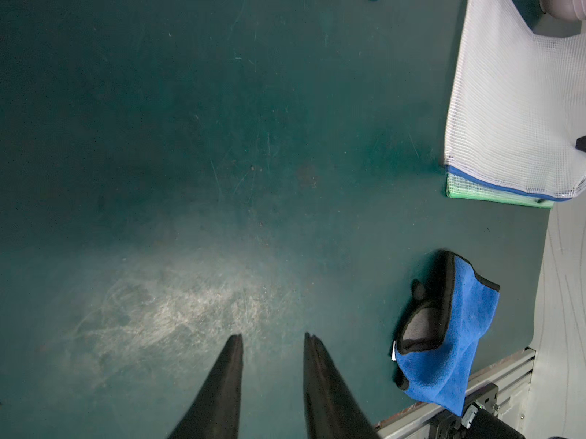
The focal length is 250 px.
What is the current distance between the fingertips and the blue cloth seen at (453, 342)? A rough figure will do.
around 281 millimeters

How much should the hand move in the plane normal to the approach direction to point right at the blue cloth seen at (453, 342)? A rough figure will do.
right 198 millimeters; down 157 millimeters

